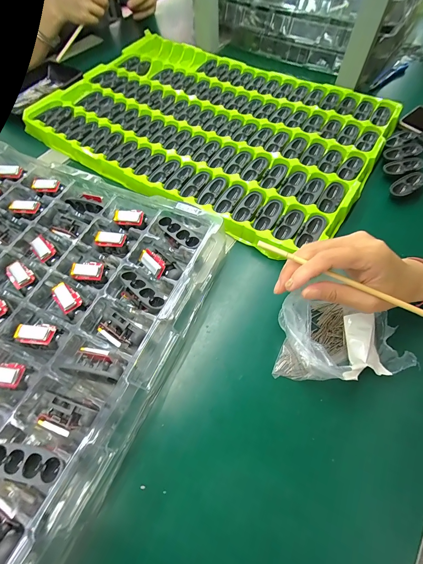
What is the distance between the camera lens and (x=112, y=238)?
0.317 meters

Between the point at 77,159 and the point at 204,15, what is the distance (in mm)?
460

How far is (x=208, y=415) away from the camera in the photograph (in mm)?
271

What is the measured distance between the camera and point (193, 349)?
305 millimetres

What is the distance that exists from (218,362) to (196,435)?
0.246 feet

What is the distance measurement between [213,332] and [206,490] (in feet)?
0.496

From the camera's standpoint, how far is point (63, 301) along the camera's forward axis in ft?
0.915

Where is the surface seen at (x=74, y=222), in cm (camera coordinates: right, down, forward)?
(-17.3, -7.6, 33.2)

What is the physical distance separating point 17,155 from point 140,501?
481 mm

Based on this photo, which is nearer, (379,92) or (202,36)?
(379,92)

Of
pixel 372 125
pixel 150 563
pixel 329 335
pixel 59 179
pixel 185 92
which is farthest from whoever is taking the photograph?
pixel 185 92

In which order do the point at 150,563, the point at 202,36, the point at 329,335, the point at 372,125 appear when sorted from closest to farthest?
the point at 150,563 → the point at 329,335 → the point at 372,125 → the point at 202,36

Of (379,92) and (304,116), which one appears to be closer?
(304,116)

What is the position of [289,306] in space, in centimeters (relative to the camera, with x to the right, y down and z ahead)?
(8.4, 2.7, 28.5)

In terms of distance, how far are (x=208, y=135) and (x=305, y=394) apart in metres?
0.431

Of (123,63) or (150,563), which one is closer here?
(150,563)

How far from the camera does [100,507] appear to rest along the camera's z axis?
239mm

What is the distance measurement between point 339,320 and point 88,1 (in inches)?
30.07

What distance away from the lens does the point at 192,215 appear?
12.50 inches

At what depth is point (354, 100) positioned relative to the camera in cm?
49.2

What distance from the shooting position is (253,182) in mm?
391

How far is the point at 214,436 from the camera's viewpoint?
0.864 feet

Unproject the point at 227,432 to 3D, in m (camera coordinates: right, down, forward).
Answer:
(0.016, 0.152, 0.264)
